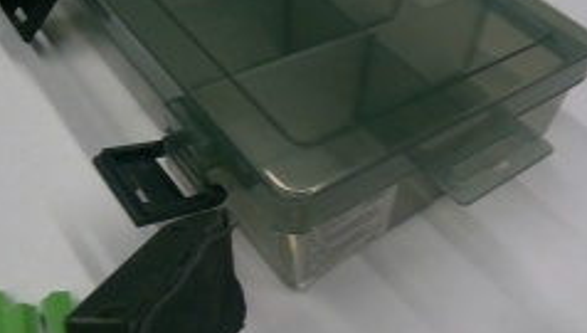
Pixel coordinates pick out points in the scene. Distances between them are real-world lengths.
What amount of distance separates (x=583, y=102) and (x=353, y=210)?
0.145 meters

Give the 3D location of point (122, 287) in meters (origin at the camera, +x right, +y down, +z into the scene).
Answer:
(-0.021, 0.015, 0.070)

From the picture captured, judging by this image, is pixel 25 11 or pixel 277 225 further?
pixel 25 11

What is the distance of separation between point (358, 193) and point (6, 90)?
149 millimetres

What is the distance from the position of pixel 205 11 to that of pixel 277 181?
88 mm

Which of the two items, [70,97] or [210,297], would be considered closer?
[210,297]

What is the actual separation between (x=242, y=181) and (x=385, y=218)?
0.049 meters

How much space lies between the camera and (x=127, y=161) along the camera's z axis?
155 mm

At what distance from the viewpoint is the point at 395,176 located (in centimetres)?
14.4

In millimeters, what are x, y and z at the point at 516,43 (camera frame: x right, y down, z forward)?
(77, -43, 178)

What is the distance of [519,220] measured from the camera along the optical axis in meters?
0.181

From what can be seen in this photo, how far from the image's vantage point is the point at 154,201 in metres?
0.144

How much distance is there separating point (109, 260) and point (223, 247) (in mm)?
92

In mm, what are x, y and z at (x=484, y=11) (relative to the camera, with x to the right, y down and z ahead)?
(70, -57, 192)

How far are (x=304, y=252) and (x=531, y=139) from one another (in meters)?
0.078

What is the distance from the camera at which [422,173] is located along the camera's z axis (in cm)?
15.0

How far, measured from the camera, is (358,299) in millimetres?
159

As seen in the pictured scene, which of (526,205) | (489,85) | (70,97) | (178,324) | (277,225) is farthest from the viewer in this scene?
(70,97)

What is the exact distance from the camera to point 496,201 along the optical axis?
0.612 feet

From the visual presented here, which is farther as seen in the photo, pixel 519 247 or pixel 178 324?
pixel 519 247

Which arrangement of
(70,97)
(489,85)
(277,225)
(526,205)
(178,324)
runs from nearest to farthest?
1. (178,324)
2. (277,225)
3. (489,85)
4. (526,205)
5. (70,97)

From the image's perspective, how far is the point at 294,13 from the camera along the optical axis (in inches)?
8.28

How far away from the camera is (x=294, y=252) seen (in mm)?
141
